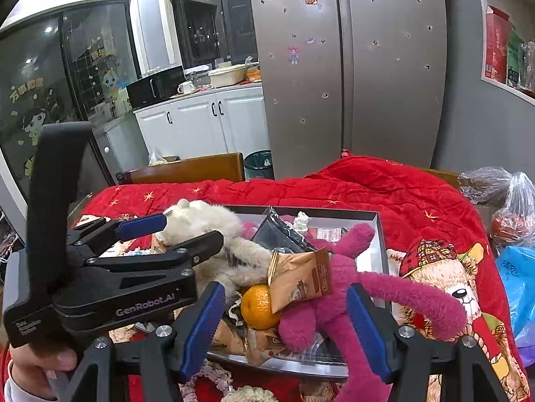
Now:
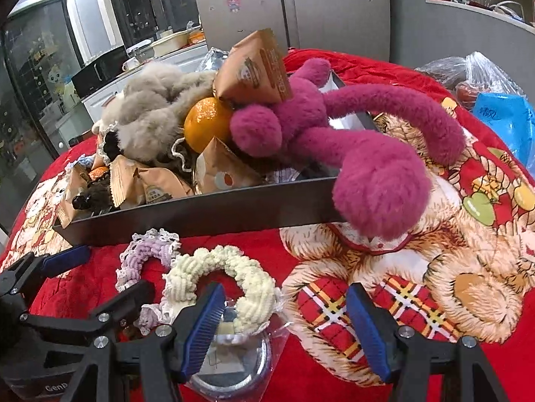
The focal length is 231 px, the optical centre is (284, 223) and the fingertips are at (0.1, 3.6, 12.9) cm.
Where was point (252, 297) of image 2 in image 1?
out of view
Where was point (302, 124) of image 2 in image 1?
[332, 316]
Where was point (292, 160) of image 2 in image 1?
[320, 332]
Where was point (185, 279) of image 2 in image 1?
out of view
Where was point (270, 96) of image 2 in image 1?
[313, 297]
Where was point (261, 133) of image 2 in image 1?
[299, 346]
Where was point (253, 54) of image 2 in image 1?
[306, 277]
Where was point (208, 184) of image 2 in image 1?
[256, 354]
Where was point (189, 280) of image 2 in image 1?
out of view
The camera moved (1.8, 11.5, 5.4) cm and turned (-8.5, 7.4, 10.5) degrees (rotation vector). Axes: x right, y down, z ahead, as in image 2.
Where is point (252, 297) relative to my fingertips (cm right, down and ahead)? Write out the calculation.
In image 1: out of view, so can't triangulate
Depth ≈ 10.8 cm
Right of the camera ≈ -1.6 cm
Down from the camera ≈ 3.6 cm
Offset = (right, down, depth) - fingertips = (-1.6, 3.6, 10.8) - (0.1, 3.6, 12.9) = (-1.7, 0.0, -2.1) cm
If I closed now, would that point be between the fingertips? yes
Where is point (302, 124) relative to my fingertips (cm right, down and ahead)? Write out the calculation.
In image 1: (332, 316)
Lens distortion: too large to triangulate
Depth ≈ 14.6 cm
Right of the camera ≈ 1.2 cm
Down from the camera ≈ -6.7 cm
Offset = (right, down, depth) - fingertips = (1.2, -6.7, 14.6) - (0.1, 3.6, 12.9) = (1.1, -10.3, 1.7) cm
If I closed now, would that point be between the fingertips? no
